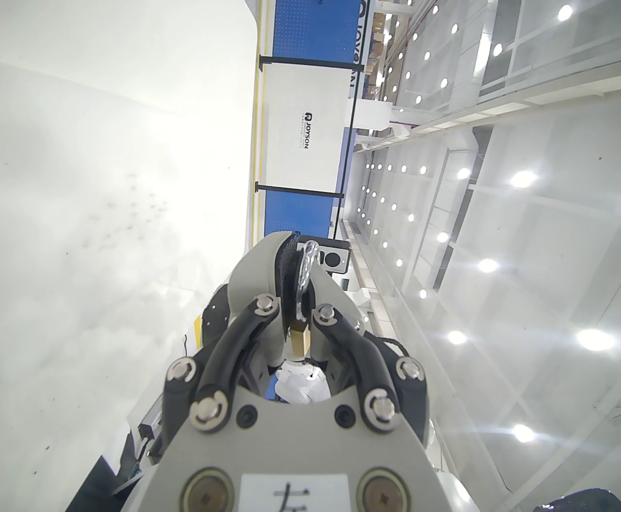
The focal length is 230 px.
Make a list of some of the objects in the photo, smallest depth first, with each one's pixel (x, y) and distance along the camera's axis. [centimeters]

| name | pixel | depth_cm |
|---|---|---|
| blue barrier panel | [324, 30] | 229.7 |
| white barrier panel | [306, 106] | 261.7 |
| blue barrier panel | [310, 215] | 316.8 |
| ceiling light | [523, 433] | 490.4 |
| ceiling light | [522, 179] | 580.3 |
| ceiling light | [486, 265] | 657.1 |
| ceiling light | [456, 337] | 724.6 |

